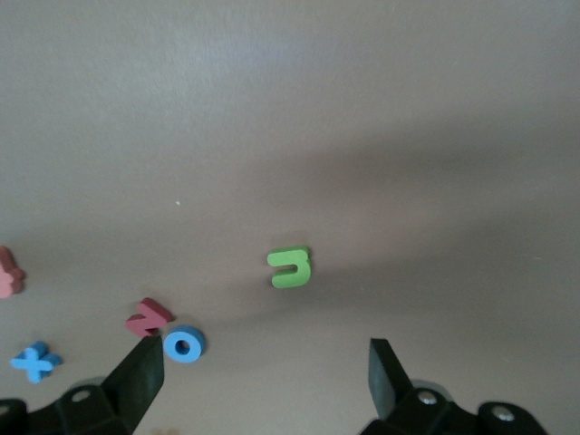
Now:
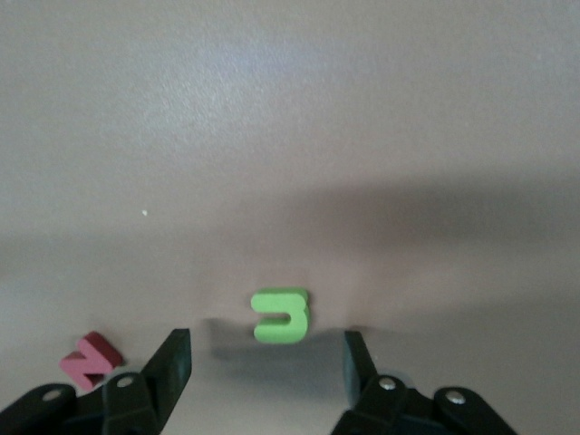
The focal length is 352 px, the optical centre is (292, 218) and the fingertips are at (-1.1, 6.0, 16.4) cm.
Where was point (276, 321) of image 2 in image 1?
[287, 272]
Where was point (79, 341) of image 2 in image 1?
[138, 305]
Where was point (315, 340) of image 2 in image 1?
[318, 281]
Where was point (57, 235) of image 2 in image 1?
[108, 227]
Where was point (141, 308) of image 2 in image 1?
[182, 275]
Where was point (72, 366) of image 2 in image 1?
[135, 325]
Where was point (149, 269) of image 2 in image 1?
[185, 245]
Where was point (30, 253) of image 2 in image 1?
[88, 244]
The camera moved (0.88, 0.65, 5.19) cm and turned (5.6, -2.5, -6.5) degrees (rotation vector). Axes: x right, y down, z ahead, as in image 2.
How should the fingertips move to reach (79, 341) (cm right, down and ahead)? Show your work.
In image 1: (138, 305)
Lens distortion: small
Corrected for the turn = (138, 305) rotated by (-5.6, 2.5, 6.5) degrees = (141, 323)
Parallax in x = 141 - 79 = 62 px
Pixels from centre = 141 - 292 = -151 px
Depth = (focal length * move right - pixels from centre * move ahead) / parallax = (352 * 0.88 - (-151) * 5.19) / 62 = (309.76 - (-783.69)) / 62 = 1093.45 / 62 = 17.6 cm
Right of the camera ≈ -10.8 cm
Down from the camera ≈ 6.2 cm
From the fingertips = (right, down, depth) - fingertips = (-10.8, 6.2, 17.6) - (-1.1, 6.0, 16.4) = (-9.7, 0.2, 1.2) cm
Between the fingers? no
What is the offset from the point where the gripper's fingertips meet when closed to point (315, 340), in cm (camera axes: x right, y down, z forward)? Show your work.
In image 1: (318, 281)
Lens distortion: small
Corrected for the turn = (318, 281) rotated by (-5.6, 2.5, 6.5) degrees = (325, 321)
Parallax in y = 321 - 340 = -19 px
Pixels from centre = 321 - 218 = 103 px
Depth = (focal length * move down - pixels from centre * move ahead) / parallax = (352 * 0.65 - 103 * 5.19) / (-19) = (228.8 - 534.57) / (-19) = -305.77 / (-19) = 16.1 cm
Right of the camera = (x - centre x) * depth / focal length = (315 - 292) * 16.1 / 352 = 1.1 cm
Down from the camera = (y - centre y) * depth / focal length = (340 - 218) * 16.1 / 352 = 5.6 cm
From the fingertips = (right, down, depth) - fingertips = (1.1, 5.6, 16.1) - (-1.1, 6.0, 16.4) = (2.2, -0.4, -0.3) cm
Between the fingers? maybe
